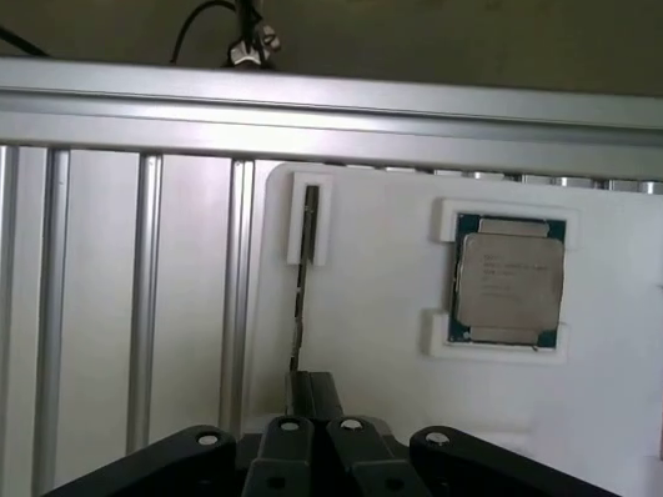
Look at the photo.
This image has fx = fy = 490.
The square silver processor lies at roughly eight inches from the camera.
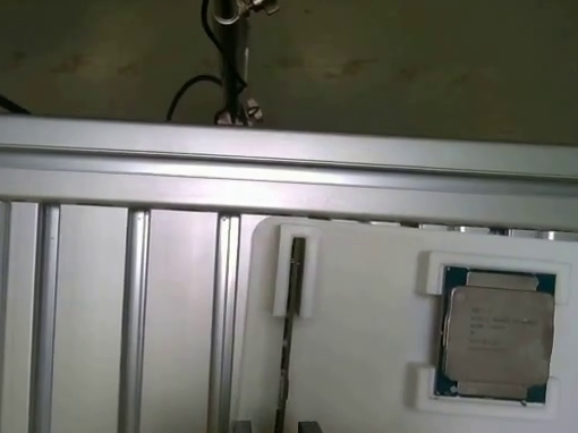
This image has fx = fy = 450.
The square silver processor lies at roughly seven inches from the camera.
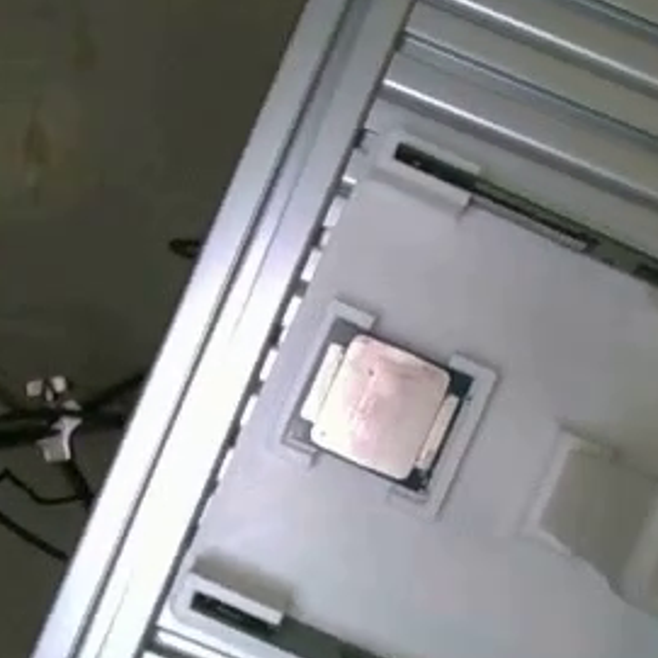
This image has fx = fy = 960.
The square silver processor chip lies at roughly thirteen inches from the camera.
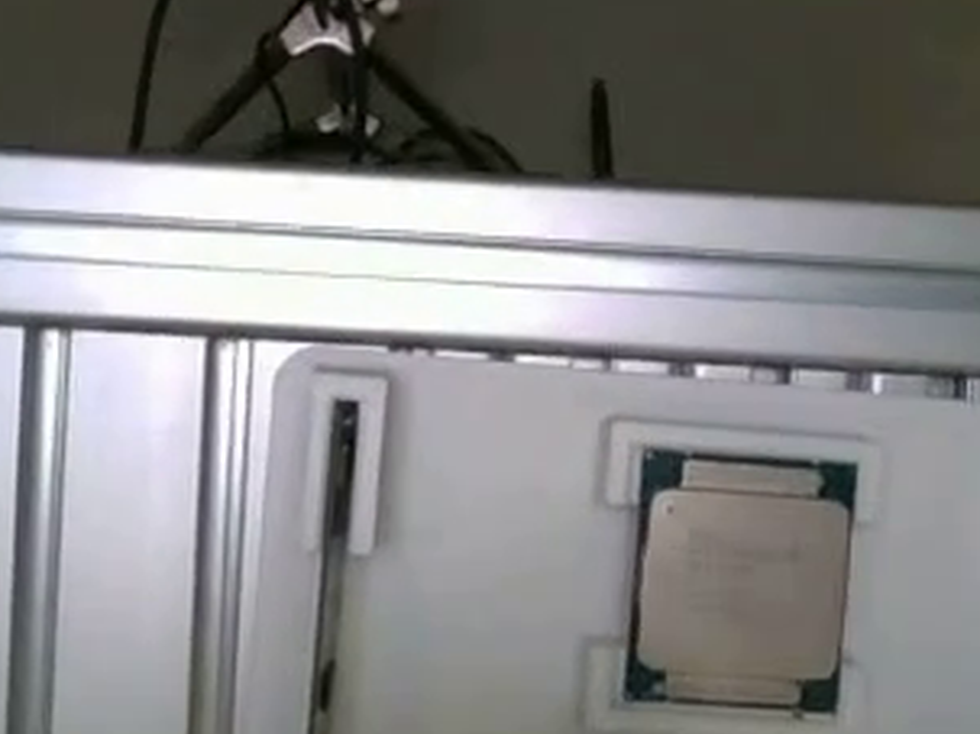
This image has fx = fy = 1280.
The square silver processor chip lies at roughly ten inches from the camera.
